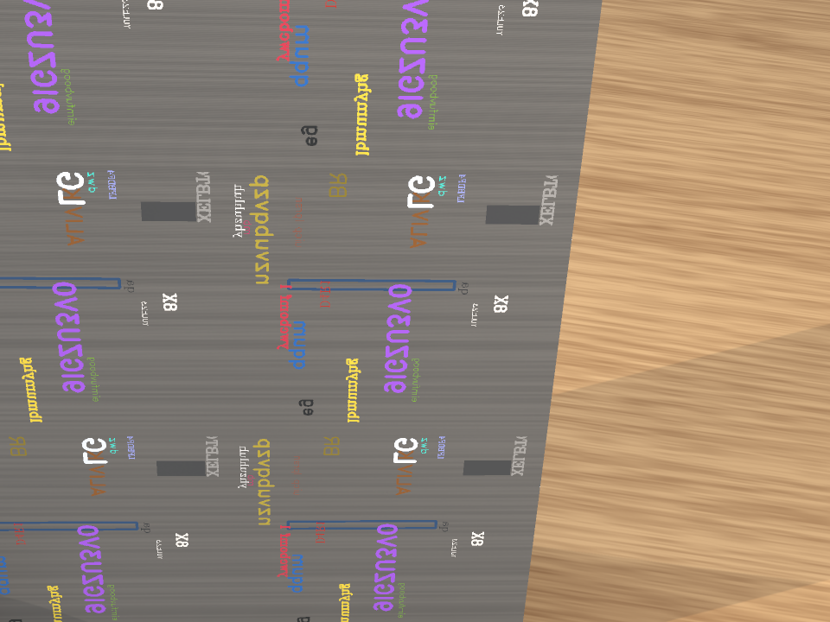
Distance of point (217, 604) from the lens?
Approximately 52.7 cm
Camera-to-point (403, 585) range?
Approximately 52.7 cm
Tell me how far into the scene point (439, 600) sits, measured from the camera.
Approximately 53.2 cm
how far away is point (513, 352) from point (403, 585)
Approximately 9.9 cm
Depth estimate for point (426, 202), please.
Approximately 44.0 cm
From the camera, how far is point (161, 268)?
Approximately 44.7 cm
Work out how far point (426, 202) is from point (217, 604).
Approximately 16.4 cm
